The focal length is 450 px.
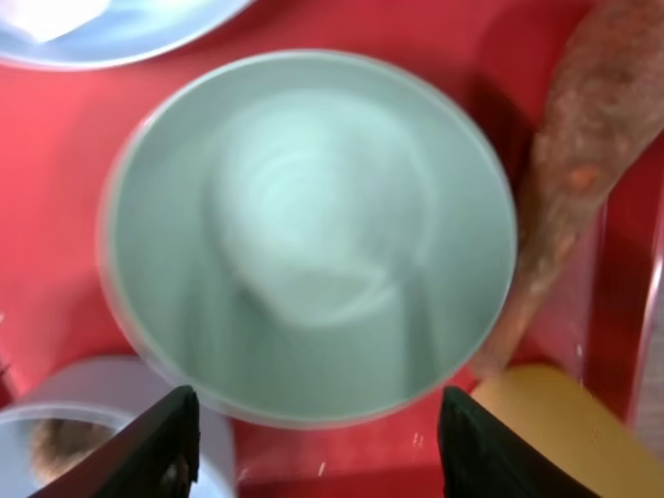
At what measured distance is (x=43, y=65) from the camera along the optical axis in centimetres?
15.2

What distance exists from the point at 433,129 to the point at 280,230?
69 mm

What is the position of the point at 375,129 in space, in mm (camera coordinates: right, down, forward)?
(15, -43, 161)

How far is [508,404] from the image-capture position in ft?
0.61

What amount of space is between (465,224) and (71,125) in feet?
0.48

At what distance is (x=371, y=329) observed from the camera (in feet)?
0.60

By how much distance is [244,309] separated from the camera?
0.18 metres

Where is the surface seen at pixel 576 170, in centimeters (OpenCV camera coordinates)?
(7.6, -2.4, 14.1)

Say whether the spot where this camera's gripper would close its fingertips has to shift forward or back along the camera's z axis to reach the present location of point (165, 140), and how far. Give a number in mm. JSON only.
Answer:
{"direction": "forward", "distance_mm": 31}

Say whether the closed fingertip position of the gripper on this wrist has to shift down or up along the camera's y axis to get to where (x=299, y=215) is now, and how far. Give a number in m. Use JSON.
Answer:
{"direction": "up", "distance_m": 0.047}

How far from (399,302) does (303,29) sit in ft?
0.35

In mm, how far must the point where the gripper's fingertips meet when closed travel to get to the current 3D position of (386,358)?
78

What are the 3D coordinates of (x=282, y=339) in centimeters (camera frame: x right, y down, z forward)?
(-2.0, 3.7, 18.3)

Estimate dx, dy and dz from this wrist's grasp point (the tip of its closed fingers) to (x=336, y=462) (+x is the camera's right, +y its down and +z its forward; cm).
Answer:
(0.6, 7.7, 13.8)

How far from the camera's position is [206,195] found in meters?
0.17

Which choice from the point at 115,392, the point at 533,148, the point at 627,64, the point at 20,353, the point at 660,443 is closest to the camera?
the point at 627,64

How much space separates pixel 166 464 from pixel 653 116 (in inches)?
5.92

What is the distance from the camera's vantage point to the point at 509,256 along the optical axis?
134mm

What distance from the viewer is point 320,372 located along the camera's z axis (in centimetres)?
17.2

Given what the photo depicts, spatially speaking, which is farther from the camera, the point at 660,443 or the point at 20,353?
the point at 660,443

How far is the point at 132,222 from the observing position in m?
0.13

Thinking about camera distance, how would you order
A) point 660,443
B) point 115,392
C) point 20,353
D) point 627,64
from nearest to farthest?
point 627,64 < point 115,392 < point 20,353 < point 660,443

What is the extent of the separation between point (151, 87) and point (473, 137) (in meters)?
0.11

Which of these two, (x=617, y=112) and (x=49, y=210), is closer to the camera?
(x=617, y=112)

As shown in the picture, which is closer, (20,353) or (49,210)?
(49,210)

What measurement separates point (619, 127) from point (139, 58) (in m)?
0.14

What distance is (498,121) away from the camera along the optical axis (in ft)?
0.53
